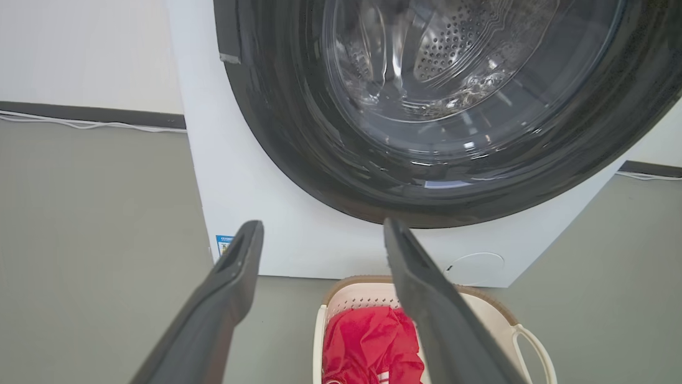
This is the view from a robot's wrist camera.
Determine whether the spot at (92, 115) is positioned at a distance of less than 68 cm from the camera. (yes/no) no
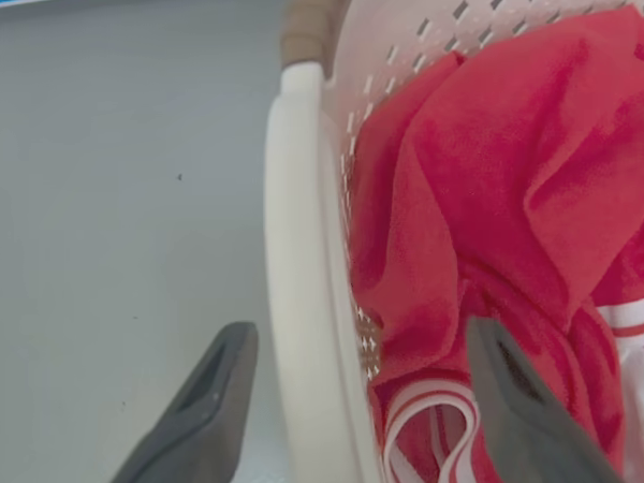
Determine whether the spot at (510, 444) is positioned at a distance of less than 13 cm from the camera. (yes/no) yes
